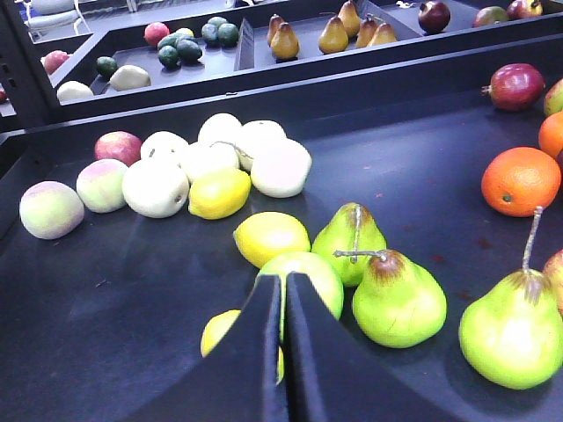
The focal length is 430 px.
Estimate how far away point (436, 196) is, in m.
0.562
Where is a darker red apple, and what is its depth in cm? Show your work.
Location: (516, 85)
Opposite edges: (498, 69), (532, 104)
Span in the image = √((532 − 498)² + (104 − 69)²) = 49 px
Real span ≈ 7.7 cm
Depth = focal length × real span / span in the image = 430 × 7.7 / 49 = 67.6 cm
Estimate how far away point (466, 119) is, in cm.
73.3
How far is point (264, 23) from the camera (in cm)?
150.3
